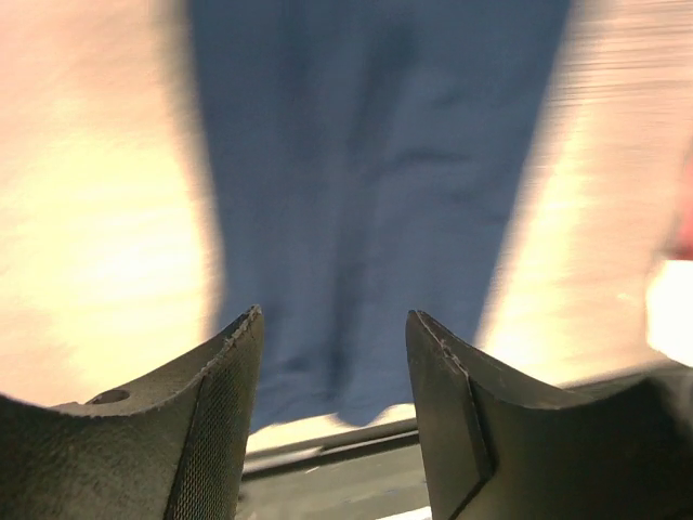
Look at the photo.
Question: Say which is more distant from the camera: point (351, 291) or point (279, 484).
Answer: Point (279, 484).

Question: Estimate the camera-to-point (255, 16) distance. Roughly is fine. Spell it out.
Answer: Twenty-one centimetres.

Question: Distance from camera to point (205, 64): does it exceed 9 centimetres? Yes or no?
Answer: Yes.

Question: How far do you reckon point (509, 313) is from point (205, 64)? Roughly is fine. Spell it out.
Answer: Twenty-nine centimetres.

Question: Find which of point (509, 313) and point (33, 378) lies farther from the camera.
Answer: Point (509, 313).

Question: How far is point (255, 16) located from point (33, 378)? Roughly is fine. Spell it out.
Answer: Twenty-six centimetres.

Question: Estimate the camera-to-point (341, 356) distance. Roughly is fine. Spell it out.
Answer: Thirty-two centimetres.

